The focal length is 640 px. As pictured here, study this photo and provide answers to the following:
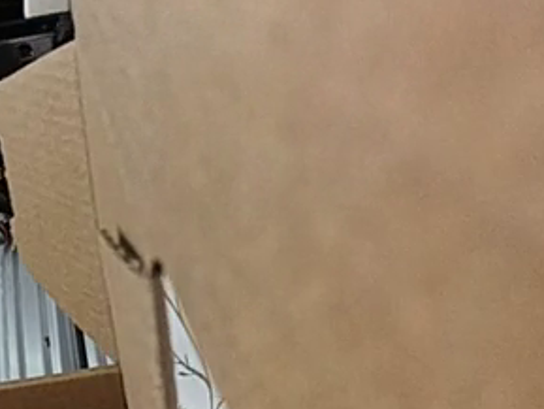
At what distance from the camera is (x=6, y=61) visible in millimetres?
217

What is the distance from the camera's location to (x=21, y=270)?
1.737 feet

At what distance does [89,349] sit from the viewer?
1.458ft

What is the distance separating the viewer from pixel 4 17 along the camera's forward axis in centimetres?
28.4
